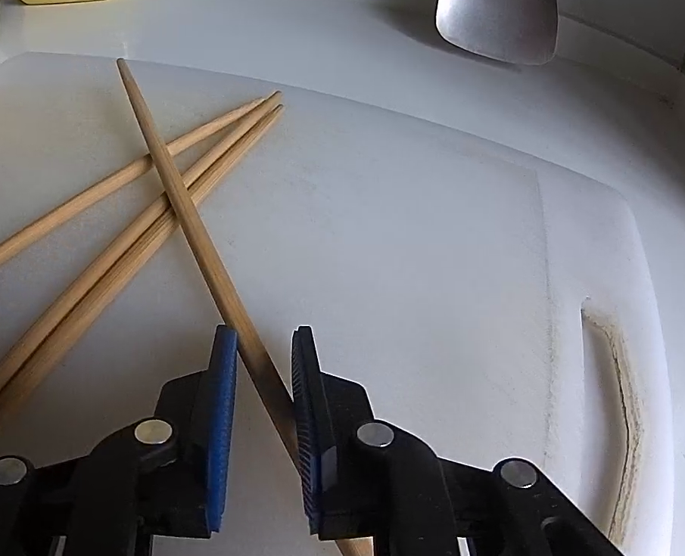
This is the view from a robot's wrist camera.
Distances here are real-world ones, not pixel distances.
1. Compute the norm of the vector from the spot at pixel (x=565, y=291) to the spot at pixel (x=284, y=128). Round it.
14 centimetres
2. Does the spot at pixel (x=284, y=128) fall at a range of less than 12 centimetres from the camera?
no
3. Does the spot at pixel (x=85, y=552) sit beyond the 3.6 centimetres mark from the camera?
yes
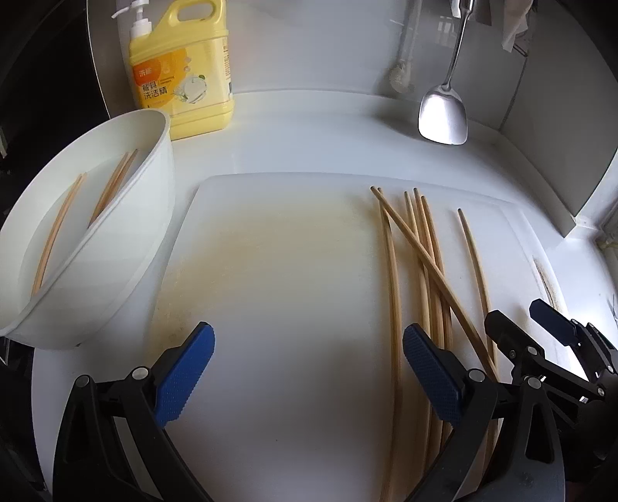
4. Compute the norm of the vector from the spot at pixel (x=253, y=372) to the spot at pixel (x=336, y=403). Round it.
5 centimetres
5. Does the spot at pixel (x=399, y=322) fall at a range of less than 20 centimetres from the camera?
yes
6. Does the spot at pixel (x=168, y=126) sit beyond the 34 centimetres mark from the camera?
no
